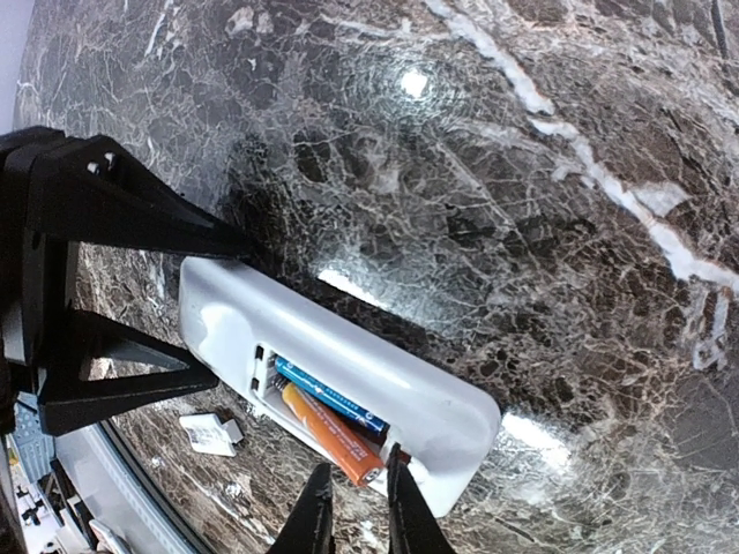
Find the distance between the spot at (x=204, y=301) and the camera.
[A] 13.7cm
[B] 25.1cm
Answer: A
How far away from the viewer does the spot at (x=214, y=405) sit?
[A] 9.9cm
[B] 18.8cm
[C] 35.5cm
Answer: B
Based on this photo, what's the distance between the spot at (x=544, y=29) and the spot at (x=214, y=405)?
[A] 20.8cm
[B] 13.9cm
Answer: A
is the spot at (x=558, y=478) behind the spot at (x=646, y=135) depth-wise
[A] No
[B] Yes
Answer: B
